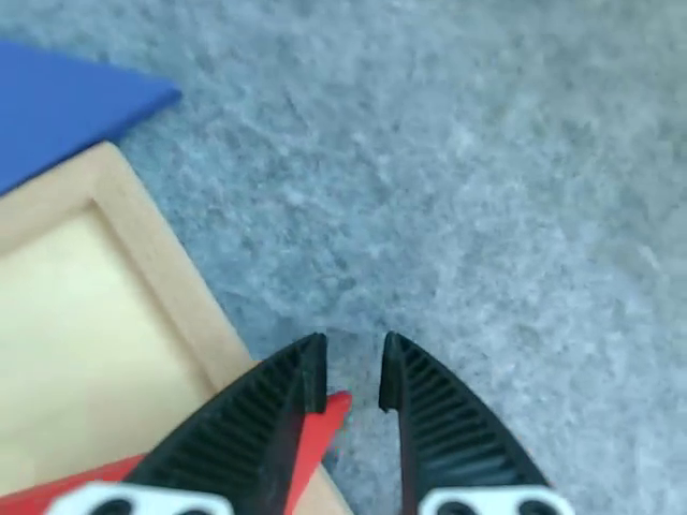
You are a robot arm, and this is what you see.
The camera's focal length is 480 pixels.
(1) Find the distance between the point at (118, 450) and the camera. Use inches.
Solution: I'd estimate 4.8in.
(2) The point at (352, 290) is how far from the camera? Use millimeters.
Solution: Its depth is about 129mm.
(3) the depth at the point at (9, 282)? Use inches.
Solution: Around 4.6in.
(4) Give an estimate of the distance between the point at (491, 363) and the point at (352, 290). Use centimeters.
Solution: I'd say 4.3cm.
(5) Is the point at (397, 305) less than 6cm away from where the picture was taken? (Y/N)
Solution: N.
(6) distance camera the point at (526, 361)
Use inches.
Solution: 5.3in from the camera.
